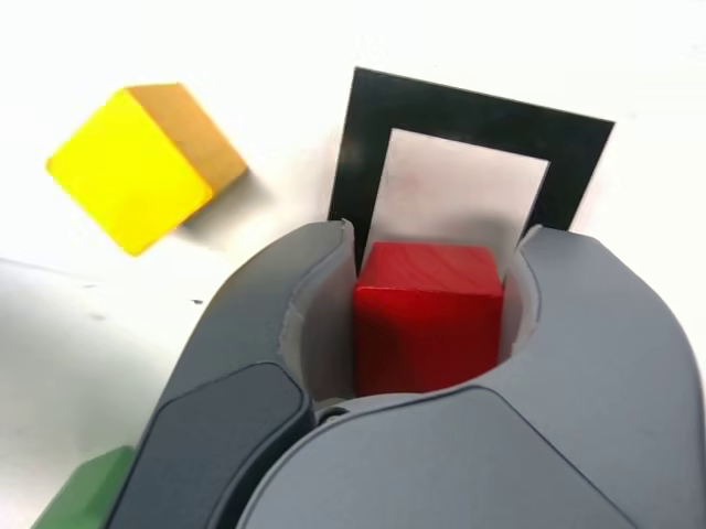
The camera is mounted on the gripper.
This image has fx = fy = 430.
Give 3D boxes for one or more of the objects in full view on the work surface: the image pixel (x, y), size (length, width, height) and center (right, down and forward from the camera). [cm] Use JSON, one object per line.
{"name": "yellow cube", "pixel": [147, 160], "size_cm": [4.0, 3.9, 4.1], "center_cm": [-6.8, -3.6, 15.1]}

